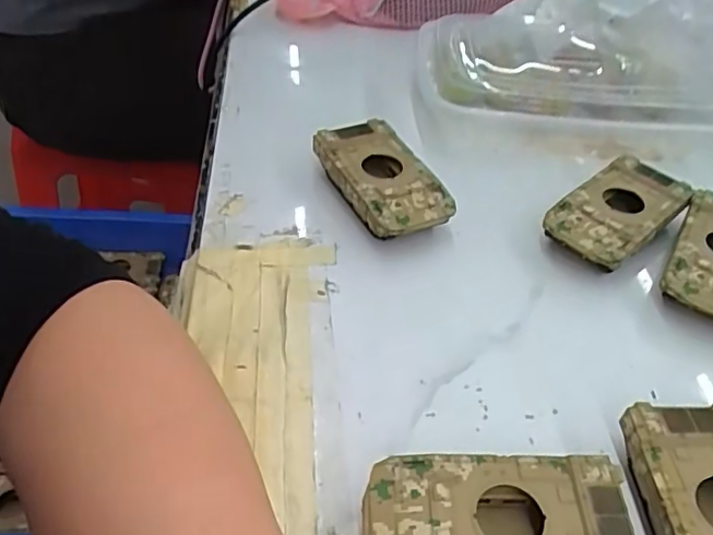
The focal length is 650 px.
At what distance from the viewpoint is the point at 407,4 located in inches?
23.05

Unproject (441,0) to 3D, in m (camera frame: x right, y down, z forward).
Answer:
(0.080, -0.251, 0.604)

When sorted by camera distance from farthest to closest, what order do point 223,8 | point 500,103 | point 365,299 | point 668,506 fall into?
1. point 223,8
2. point 500,103
3. point 365,299
4. point 668,506

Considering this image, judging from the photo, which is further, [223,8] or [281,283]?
[223,8]

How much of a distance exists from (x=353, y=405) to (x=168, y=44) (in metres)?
0.56

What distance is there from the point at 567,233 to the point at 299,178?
0.16 metres

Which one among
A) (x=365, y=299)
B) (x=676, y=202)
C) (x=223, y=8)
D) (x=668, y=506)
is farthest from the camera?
(x=223, y=8)

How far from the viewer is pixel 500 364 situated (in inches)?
12.40

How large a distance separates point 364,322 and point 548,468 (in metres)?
0.12

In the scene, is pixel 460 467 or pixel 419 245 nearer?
pixel 460 467

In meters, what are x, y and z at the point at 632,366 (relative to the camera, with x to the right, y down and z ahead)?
(0.141, 0.050, 0.325)

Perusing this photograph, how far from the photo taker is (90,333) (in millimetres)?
248

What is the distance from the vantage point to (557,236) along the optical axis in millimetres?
359

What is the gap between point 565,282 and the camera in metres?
0.36

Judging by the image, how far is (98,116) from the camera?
0.87 m

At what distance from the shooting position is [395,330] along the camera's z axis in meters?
0.32

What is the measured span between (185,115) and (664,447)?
722 mm

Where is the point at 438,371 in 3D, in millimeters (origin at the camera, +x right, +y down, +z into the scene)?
(39, 50, 307)

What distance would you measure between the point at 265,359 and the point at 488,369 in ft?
0.35

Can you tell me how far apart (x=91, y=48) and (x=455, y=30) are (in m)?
0.51

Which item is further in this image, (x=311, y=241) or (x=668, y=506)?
(x=311, y=241)

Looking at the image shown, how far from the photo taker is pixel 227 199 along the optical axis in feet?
1.27

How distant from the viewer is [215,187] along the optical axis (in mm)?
396
